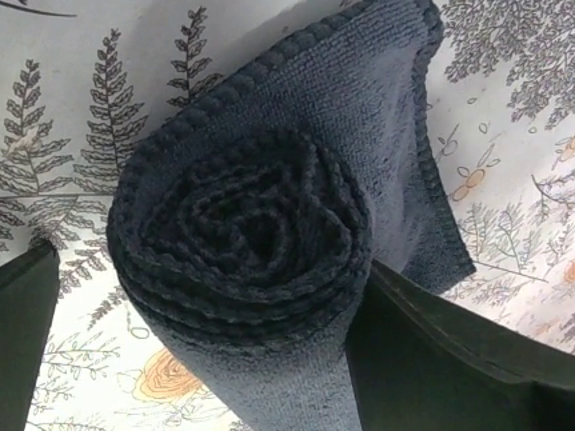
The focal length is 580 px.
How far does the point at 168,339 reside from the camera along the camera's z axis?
12.6 cm

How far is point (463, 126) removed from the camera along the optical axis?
0.21 m

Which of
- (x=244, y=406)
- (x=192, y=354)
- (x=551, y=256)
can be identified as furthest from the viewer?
(x=551, y=256)

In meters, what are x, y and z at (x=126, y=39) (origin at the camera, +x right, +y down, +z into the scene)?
(-0.034, -0.037, 0.115)

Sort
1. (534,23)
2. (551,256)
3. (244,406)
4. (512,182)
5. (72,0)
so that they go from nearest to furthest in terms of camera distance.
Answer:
(72,0) < (244,406) < (534,23) < (512,182) < (551,256)

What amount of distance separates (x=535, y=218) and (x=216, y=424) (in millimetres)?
182

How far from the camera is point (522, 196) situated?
0.28 m

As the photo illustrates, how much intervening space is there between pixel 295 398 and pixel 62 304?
0.226ft

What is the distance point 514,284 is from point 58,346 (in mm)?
268

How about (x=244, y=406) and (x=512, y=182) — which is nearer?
(x=244, y=406)

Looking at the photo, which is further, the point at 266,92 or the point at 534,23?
the point at 534,23

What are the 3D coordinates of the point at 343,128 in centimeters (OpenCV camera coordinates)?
(1.3, -2.2, 14.7)

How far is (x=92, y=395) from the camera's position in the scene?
19.6 cm

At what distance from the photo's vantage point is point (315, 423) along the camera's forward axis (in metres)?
0.17

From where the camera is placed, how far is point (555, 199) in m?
0.30

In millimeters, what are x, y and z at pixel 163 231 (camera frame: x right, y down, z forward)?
(-27, 3, 124)

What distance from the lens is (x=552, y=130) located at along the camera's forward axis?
0.809 ft

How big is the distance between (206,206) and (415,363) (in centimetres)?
5.5

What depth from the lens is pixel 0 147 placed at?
0.12 meters

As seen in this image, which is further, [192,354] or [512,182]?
[512,182]

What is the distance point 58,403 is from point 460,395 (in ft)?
0.49

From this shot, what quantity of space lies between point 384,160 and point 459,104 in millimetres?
49

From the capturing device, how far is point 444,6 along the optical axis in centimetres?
16.3
